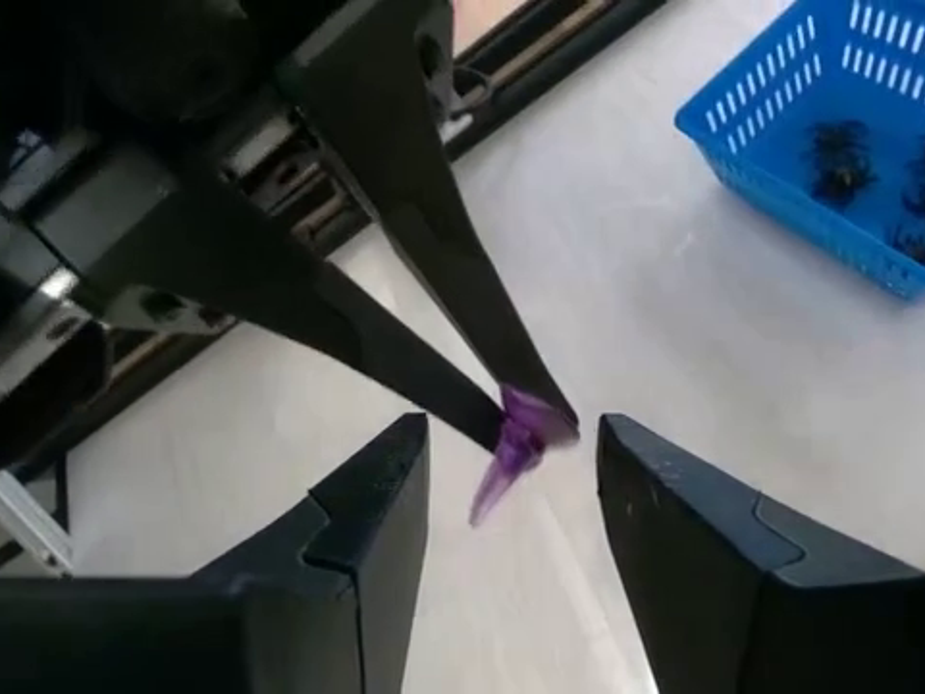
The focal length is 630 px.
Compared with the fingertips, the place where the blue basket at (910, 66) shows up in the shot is higher.
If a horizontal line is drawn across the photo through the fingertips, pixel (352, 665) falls below it.
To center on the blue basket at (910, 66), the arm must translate right.
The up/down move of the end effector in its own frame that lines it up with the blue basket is 3.1 inches up.
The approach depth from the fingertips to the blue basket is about 9.8 inches.
